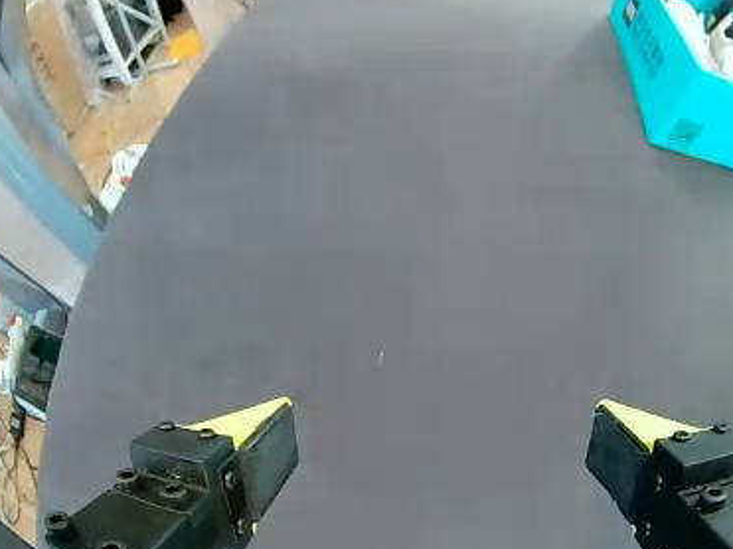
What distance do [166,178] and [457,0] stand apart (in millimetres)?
533

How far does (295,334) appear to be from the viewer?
36.1cm

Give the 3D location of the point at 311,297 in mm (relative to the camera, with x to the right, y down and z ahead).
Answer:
(-50, 21, 375)

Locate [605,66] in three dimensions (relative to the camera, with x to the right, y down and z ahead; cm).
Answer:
(35.1, -32.1, 49.7)

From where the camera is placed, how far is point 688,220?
37.6cm

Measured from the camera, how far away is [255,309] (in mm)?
374

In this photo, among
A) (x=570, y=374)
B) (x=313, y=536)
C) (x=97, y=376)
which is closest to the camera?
(x=313, y=536)

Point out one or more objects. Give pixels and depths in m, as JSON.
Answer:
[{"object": "shoebox", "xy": [712, 85], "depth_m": 0.310}]

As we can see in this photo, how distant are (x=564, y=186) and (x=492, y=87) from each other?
171 mm

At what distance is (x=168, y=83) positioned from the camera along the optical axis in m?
1.708

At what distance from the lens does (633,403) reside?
0.305m

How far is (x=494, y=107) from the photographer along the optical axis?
1.512 feet

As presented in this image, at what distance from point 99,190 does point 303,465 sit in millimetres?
1641

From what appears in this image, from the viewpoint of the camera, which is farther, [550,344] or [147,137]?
[147,137]

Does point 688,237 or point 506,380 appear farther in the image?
point 688,237

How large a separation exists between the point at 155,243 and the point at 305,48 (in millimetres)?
343

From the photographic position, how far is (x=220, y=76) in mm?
524

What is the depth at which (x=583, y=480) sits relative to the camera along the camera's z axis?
0.284 m
